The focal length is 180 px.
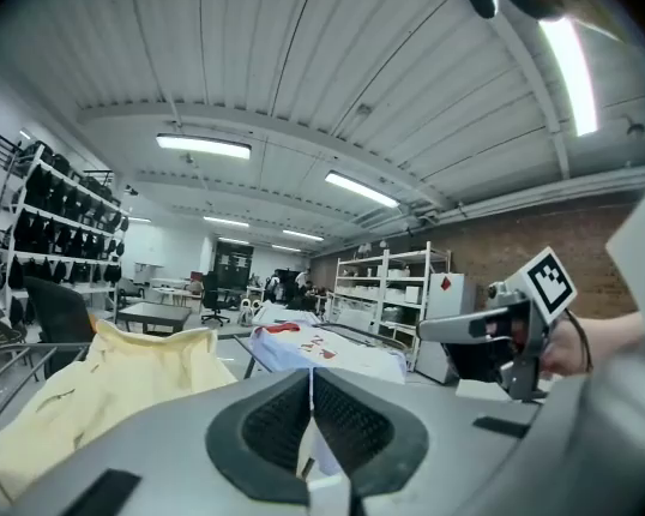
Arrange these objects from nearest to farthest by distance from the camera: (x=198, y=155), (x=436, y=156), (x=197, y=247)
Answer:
1. (x=436, y=156)
2. (x=198, y=155)
3. (x=197, y=247)

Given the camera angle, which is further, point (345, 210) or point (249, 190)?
point (345, 210)

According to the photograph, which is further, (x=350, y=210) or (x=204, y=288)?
(x=350, y=210)

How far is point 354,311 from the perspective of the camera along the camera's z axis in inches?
84.47

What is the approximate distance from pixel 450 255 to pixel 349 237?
2850 millimetres

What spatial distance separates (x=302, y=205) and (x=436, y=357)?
3.756m

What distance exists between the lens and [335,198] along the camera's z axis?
12.233 feet

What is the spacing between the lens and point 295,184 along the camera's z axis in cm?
331.6

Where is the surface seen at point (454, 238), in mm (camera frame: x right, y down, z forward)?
(2368, -396, 2886)

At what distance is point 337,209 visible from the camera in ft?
13.940

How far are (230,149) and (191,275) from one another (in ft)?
12.001

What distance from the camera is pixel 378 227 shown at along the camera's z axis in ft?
13.529

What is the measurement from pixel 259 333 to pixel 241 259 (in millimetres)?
4892

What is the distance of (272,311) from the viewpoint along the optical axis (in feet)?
5.869

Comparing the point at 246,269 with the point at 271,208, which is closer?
the point at 271,208

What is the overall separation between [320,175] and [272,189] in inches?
44.66

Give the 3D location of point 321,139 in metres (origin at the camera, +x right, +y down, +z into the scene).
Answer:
(0.009, -1.413, 1.986)

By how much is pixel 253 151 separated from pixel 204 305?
123.30 inches

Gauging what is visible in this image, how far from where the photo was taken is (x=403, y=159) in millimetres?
2252

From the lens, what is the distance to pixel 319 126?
1.918 meters

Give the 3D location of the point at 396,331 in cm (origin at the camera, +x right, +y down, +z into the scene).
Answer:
(128.5, 124.3, 284.6)

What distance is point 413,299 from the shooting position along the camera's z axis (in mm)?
2767

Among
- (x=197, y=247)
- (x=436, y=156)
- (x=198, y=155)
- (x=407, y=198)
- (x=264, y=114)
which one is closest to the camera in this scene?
(x=264, y=114)
